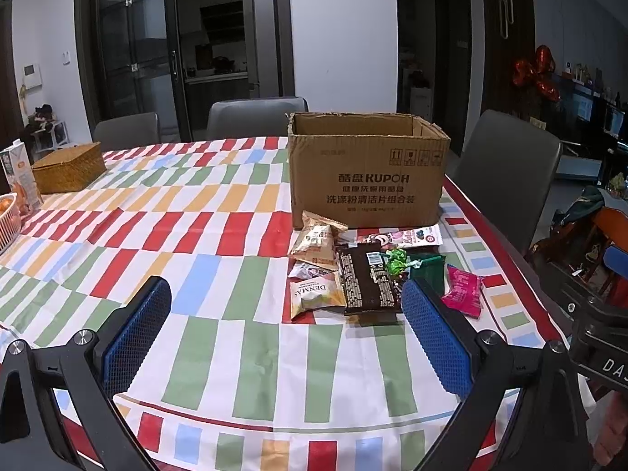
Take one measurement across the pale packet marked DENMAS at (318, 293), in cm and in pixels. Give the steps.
True size ≈ 5.7 cm
Edges: (290, 300), (341, 288)
Size in the image = √((341 - 290)² + (300 - 288)²) = 52 px
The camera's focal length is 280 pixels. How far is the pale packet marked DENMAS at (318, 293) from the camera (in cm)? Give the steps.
Depth = focal length · true size / size in the image = 280 · 5.7 / 52 = 30.7 cm
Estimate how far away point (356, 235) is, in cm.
40.8
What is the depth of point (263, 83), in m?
1.681
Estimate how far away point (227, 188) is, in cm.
57.5
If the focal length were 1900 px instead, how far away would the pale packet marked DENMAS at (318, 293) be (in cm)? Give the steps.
Depth = focal length · true size / size in the image = 1900 · 5.7 / 52 = 208.3 cm
